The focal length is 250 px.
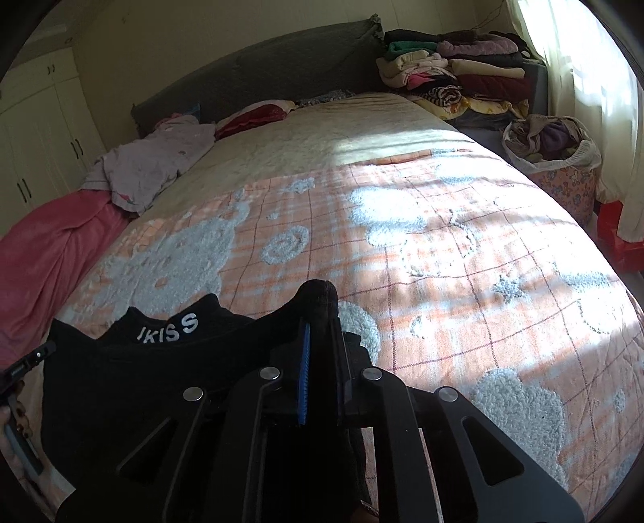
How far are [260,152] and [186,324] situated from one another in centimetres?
62.9

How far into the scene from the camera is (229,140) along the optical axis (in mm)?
1090

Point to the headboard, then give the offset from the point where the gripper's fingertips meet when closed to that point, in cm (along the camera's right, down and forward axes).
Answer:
(262, 81), offset (-41.5, -135.2, 125.7)

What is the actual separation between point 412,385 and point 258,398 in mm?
126

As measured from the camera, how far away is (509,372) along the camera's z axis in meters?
0.126

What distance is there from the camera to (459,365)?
14.6 cm

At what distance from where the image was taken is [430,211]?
28.1 cm

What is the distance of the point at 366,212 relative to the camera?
1.018 ft

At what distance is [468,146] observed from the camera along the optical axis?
41.1 cm

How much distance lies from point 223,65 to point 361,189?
1.857 metres

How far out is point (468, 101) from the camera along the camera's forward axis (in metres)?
0.917

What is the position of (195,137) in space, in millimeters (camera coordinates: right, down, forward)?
(-718, -732, 1162)

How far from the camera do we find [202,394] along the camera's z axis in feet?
0.208

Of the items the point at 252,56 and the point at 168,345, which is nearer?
the point at 168,345

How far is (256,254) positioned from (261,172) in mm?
320

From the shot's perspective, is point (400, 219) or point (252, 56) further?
point (252, 56)

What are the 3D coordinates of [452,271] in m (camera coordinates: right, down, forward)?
(0.124, 0.007, 0.209)
